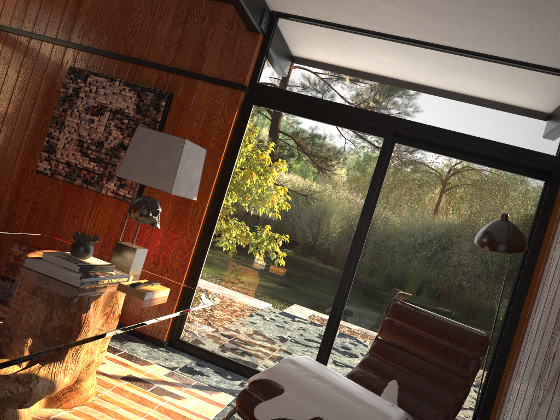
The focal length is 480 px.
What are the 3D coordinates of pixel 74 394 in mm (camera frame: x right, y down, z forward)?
(-951, 855, 2246)

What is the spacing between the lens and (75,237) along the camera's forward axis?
2.12 m

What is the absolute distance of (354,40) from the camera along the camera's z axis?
11.3 ft

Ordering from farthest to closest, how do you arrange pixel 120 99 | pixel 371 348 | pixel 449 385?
pixel 120 99
pixel 371 348
pixel 449 385

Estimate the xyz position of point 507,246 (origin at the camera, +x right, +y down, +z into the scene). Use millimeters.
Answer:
(1155, 187, 2459)

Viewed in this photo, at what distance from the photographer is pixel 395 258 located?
329 cm

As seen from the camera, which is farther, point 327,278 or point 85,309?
point 327,278

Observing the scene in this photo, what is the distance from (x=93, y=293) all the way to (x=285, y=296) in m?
1.69

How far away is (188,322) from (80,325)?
6.81 feet

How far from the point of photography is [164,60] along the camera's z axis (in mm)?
3665

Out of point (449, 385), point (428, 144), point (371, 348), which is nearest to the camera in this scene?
point (449, 385)

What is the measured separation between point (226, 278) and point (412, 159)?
1.55 m

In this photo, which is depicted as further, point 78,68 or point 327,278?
point 78,68

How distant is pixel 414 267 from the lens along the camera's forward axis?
3.26 m

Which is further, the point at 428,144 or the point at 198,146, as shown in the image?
the point at 428,144

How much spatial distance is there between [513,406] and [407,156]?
164 cm

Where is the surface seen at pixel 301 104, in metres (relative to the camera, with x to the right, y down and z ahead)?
(0.15, -0.75, 3.46)

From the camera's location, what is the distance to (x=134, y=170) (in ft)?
7.78

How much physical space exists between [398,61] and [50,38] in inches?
108

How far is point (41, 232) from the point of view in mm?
3779

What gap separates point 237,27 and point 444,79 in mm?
1520

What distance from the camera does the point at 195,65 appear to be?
360 cm

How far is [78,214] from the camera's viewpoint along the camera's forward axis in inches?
146
